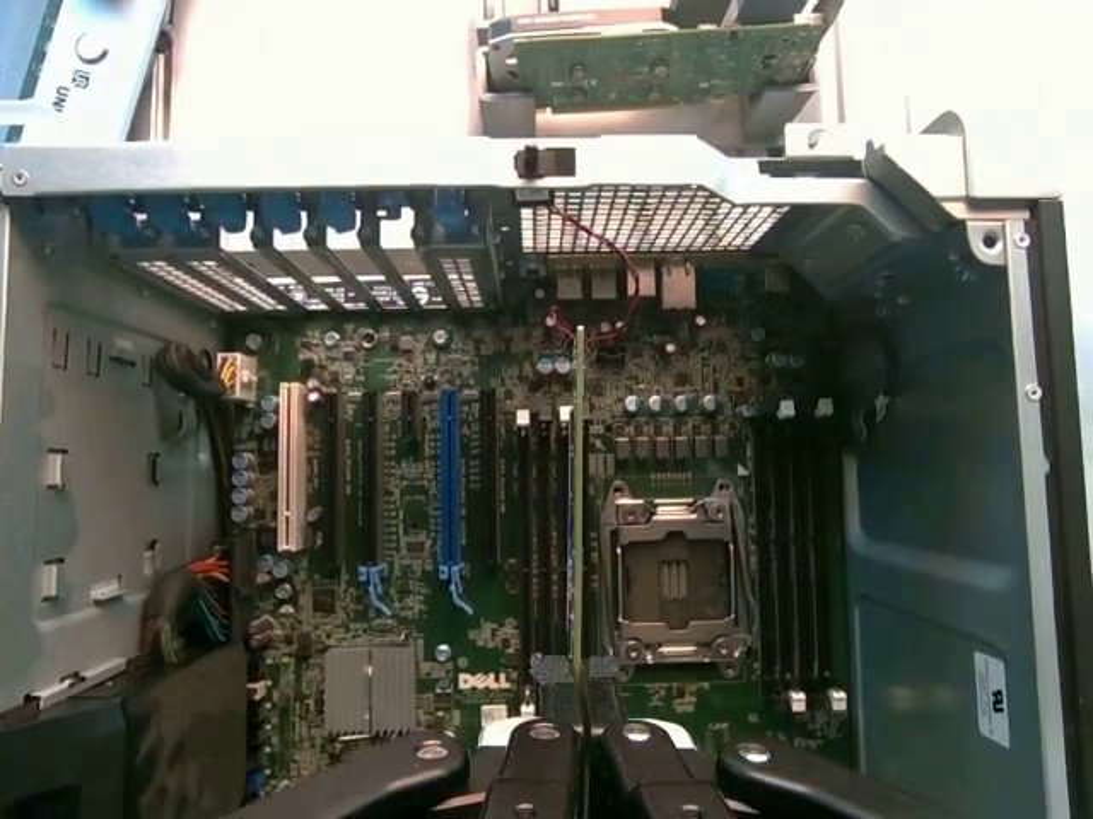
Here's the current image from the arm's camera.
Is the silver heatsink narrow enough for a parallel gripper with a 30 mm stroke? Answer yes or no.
No.
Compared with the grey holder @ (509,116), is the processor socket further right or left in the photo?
right
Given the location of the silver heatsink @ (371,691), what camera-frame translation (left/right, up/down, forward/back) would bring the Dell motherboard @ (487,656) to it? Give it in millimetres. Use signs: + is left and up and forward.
(58, -15, -10)
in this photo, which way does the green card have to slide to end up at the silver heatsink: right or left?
left
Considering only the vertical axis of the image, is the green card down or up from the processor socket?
up
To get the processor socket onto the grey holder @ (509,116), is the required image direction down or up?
up
